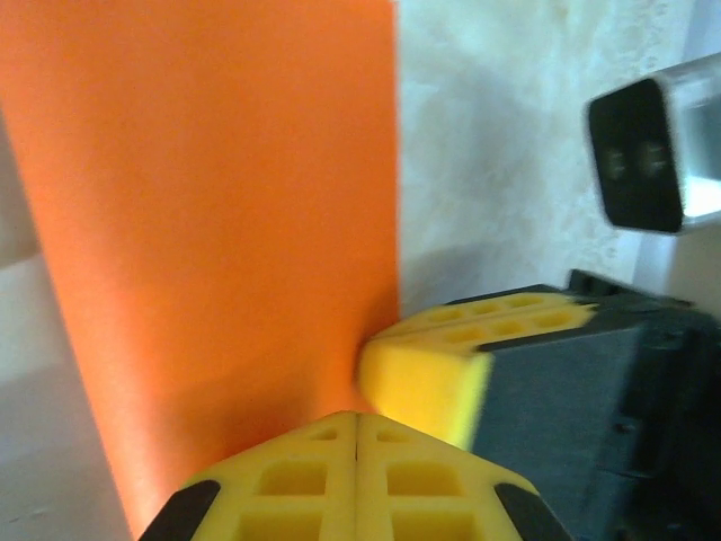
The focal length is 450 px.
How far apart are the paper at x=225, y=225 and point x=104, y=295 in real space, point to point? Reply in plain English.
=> Straight-line distance, the paper at x=225, y=225 to point x=104, y=295: 2.5 cm.
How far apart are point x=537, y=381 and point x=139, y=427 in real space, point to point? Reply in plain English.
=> Straight-line distance, point x=537, y=381 to point x=139, y=427: 8.6 cm.
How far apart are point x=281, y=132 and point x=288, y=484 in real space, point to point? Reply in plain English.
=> Straight-line distance, point x=281, y=132 to point x=288, y=484: 6.8 cm.
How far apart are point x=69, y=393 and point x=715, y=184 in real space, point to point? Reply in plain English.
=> Straight-line distance, point x=69, y=393 to point x=715, y=184: 14.4 cm.
